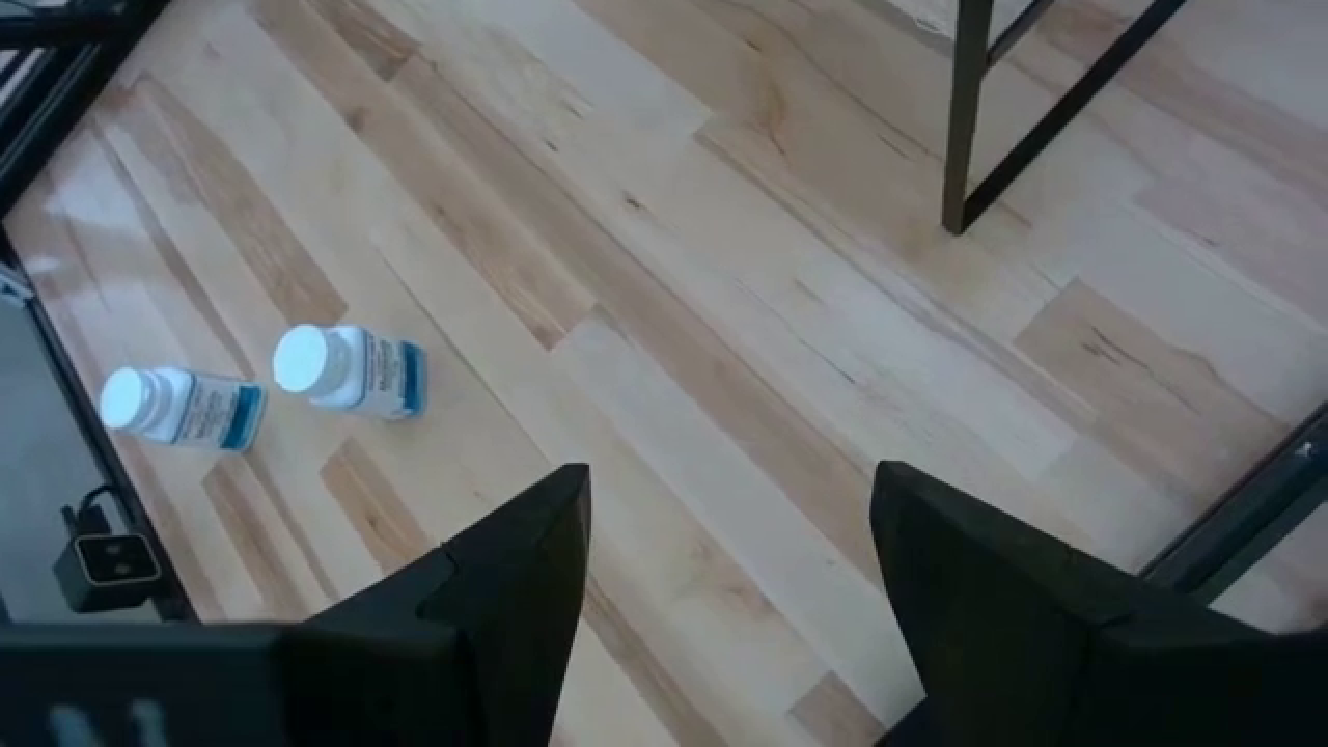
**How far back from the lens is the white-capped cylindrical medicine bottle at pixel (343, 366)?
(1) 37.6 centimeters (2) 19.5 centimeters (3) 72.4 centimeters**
1

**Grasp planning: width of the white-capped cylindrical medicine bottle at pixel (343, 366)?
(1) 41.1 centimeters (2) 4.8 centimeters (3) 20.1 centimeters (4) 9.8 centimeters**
2

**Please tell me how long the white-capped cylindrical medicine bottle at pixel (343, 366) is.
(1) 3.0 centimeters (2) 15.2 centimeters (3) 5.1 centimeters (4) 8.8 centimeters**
4

